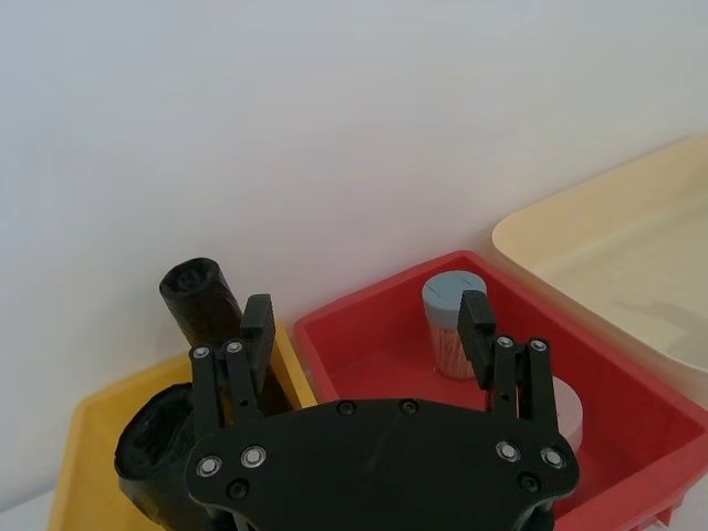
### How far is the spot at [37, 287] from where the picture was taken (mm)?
309 mm

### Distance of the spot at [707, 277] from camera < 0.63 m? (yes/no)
Yes

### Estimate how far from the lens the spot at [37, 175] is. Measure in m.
0.276 m

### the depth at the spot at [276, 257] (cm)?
36.8 cm

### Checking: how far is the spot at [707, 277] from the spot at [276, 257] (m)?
0.435 m

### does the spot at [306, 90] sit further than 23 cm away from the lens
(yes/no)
Yes

